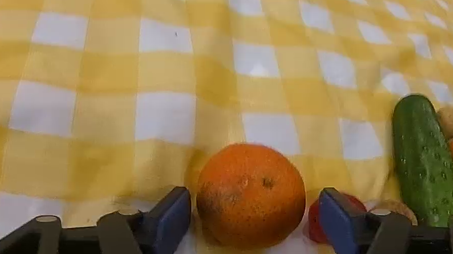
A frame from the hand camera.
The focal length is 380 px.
Query: Does a 1.1 in opening suffice to grasp the blemished orange across its width?
Result: No
Query: How far does the blemished orange lie from the point of view of this shot? In inches, please. Reply in plain English.
Result: Relative to the camera, the blemished orange sits at a depth of 5.7 in.
